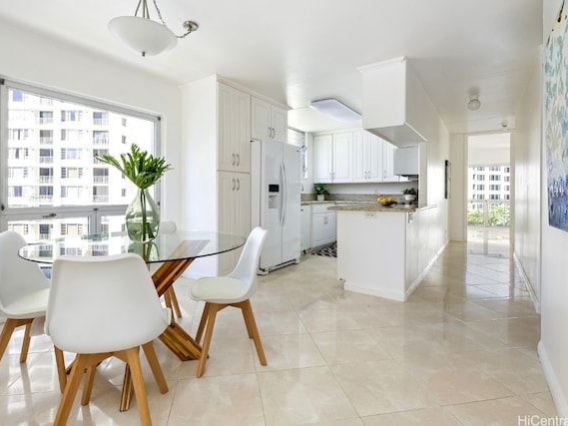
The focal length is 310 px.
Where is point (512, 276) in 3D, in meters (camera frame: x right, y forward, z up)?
(2.94, 4.00, -0.82)

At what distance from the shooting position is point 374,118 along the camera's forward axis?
325 cm

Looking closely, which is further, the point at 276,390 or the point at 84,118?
the point at 84,118

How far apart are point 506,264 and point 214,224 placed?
14.2 ft

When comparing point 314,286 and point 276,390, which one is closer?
point 276,390

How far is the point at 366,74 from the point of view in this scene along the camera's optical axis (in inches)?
131

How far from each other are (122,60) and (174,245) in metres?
2.41

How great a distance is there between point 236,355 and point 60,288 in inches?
46.6

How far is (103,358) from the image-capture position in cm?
132

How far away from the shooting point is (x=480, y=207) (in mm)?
8784

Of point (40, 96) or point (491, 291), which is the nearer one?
point (40, 96)

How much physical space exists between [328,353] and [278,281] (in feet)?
5.84

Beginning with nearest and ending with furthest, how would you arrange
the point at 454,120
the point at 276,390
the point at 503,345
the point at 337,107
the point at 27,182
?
the point at 276,390
the point at 503,345
the point at 27,182
the point at 337,107
the point at 454,120

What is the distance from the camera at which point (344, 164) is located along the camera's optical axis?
6.55 meters

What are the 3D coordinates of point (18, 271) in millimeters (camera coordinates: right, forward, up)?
(-1627, 1871, -360)

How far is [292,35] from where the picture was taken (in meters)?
2.68

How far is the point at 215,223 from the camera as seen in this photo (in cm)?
362

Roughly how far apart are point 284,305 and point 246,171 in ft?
6.20

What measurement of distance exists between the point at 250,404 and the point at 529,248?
3.62 meters

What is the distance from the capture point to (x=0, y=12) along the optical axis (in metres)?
2.33

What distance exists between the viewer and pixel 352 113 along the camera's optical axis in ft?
16.3

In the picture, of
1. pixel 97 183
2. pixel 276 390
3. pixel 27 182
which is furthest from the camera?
pixel 97 183

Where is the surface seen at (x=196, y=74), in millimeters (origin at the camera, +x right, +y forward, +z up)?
(-1018, 3558, 1606)
